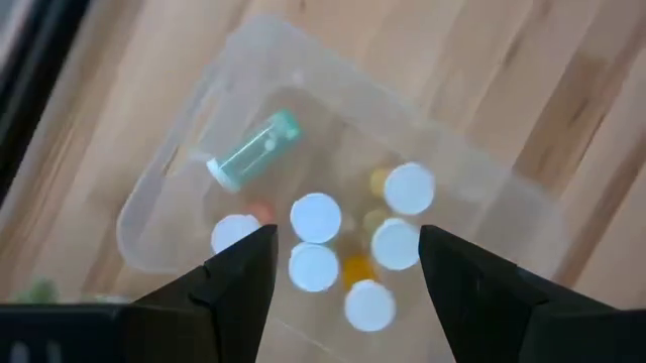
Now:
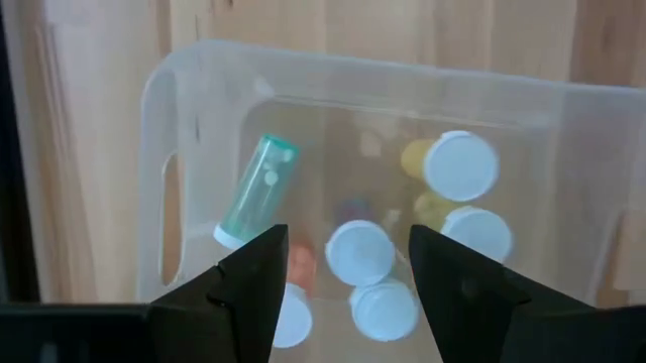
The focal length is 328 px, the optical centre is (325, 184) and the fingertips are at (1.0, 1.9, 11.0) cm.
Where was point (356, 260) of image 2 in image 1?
[310, 221]
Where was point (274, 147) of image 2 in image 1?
[284, 122]
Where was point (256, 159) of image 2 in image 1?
[266, 126]
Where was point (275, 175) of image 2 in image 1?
[273, 144]
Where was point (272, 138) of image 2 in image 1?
[286, 115]
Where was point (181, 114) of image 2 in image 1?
[227, 66]
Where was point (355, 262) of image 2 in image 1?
[309, 222]
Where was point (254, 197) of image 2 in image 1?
[252, 151]
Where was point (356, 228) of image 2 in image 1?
[321, 197]
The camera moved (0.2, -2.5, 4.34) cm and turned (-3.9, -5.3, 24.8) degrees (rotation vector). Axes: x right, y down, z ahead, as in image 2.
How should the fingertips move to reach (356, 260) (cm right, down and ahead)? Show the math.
In image 1: (310, 221)
Lens distortion: small
With the camera's turn undone = (310, 221) rotated by (3.9, 5.3, -24.8) degrees = (352, 196)
Shift in y = 196 - 260 = -64 px
Pixels from centre = 196 - 184 = 12 px
Depth = (focal length * move down - pixels from centre * move ahead) / shift = (328 * (-2.5) - 12 * 4.34) / (-64) = (-820 - 52.08) / (-64) = -872.08 / (-64) = 13.6 cm
Right of the camera = (x - centre x) * depth / focal length = (356 - 325) * 13.6 / 328 = 1.3 cm
Down from the camera = (y - centre y) * depth / focal length = (260 - 184) * 13.6 / 328 = 3.2 cm
From the fingertips = (right, down, depth) - fingertips = (1.3, 3.2, 13.6) - (1.0, 1.9, 11.0) = (0.3, 1.3, 2.6) cm
Between the fingers? no
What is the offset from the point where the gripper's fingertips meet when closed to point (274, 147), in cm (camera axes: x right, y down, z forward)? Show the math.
In image 1: (284, 122)
Lens distortion: small
With the camera's turn undone = (284, 122) rotated by (3.9, 5.3, -24.8) degrees = (286, 117)
Shift in y = 117 - 147 = -30 px
Pixels from centre = 117 - 184 = -67 px
Depth = (focal length * move down - pixels from centre * move ahead) / shift = (328 * (-2.5) - (-67) * 4.34) / (-30) = (-820 - (-290.78)) / (-30) = -529.22 / (-30) = 17.6 cm
Right of the camera = (x - centre x) * depth / focal length = (274 - 325) * 17.6 / 328 = -2.7 cm
Down from the camera = (y - centre y) * depth / focal length = (147 - 184) * 17.6 / 328 = -2.0 cm
From the fingertips = (right, down, depth) - fingertips = (-2.7, -2.0, 17.6) - (1.0, 1.9, 11.0) = (-3.7, -3.9, 6.6) cm
Between the fingers? no
